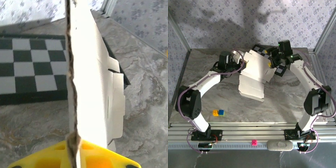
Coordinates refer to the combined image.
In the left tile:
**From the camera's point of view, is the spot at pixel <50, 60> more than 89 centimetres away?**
no

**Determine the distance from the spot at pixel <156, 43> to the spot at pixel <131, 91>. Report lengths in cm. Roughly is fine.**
36 centimetres

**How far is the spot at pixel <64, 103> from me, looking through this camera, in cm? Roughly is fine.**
35 centimetres

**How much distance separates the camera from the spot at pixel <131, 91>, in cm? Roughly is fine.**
44 centimetres

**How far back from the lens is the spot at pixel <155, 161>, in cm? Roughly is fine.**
33 centimetres

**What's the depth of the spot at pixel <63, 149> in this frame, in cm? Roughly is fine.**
8 centimetres

